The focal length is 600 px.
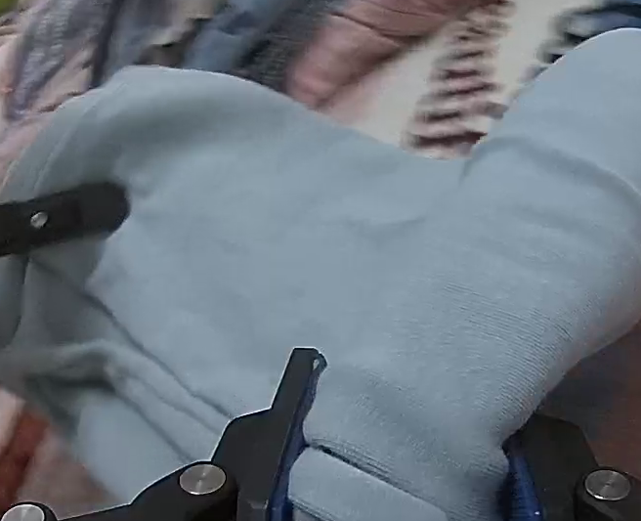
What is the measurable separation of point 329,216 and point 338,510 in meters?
0.085

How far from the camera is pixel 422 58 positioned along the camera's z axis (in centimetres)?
39.9

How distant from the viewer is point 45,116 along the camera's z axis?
2.530ft

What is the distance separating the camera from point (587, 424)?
0.172 meters

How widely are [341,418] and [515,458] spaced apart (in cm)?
2.7

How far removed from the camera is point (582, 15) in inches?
13.06

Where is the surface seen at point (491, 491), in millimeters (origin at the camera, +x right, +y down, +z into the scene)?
(25, 36, 85)

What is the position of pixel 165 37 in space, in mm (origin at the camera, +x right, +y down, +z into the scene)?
(-130, -178, 456)

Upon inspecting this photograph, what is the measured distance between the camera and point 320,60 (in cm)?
41.4

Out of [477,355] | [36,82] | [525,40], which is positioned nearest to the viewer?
[477,355]

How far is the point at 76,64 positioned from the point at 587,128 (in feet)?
2.833

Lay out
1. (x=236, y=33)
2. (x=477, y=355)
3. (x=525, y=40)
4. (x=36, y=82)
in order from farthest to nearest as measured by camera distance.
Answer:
(x=36, y=82), (x=236, y=33), (x=525, y=40), (x=477, y=355)

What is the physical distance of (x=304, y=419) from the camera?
0.095 metres

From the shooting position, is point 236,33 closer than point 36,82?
Yes

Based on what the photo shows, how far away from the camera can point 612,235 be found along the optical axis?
3.76 inches

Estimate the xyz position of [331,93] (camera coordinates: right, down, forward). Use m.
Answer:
(0.007, -0.119, 0.418)

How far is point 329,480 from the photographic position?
0.272ft

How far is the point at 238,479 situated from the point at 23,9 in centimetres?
133.0

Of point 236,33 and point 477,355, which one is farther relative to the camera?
point 236,33

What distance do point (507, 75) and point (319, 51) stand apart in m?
0.147

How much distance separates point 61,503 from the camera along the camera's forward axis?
291 mm

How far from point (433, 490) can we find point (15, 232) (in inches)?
6.39

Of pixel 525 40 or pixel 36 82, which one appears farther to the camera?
pixel 36 82
